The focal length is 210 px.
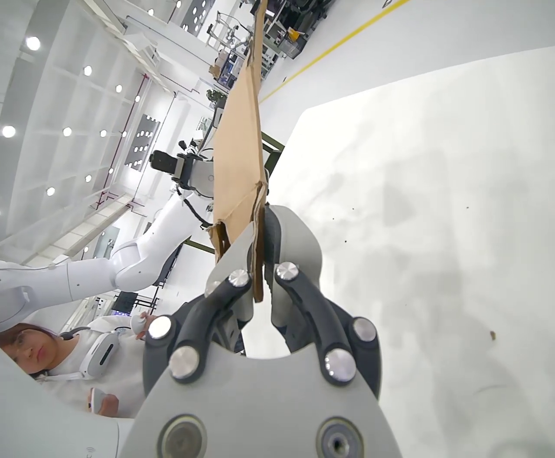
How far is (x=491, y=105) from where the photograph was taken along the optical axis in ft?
0.621

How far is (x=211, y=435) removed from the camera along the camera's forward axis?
4.4 centimetres

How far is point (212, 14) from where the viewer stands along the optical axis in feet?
14.108

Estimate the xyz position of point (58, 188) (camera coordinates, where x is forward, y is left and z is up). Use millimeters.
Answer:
(4167, 4607, 619)

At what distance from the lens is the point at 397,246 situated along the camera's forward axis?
23.4cm

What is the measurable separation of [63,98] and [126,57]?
6.577ft

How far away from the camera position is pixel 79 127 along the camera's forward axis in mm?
4124

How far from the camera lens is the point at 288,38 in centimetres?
288.0

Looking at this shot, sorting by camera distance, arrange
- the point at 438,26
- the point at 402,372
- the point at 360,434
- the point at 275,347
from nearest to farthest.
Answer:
the point at 360,434
the point at 402,372
the point at 275,347
the point at 438,26

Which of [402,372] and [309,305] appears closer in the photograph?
[309,305]

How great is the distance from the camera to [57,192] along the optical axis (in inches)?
164.77

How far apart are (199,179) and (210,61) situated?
17.985 ft

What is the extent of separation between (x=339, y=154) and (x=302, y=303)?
376mm

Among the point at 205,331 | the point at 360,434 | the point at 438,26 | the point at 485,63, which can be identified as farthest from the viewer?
the point at 438,26

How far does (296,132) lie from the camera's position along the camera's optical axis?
623 millimetres

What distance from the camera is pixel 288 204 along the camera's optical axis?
1.655 feet

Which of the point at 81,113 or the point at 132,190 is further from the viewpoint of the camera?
the point at 132,190

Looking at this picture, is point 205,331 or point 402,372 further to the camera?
point 402,372

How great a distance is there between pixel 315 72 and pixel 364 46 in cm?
75.4

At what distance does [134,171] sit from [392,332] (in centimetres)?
706.2

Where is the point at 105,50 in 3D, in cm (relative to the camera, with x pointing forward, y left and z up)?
(393.4, 346.4, 344.7)

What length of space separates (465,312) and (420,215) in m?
0.104

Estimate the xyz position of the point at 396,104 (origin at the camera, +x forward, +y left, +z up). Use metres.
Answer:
(0.311, -0.193, 0.176)
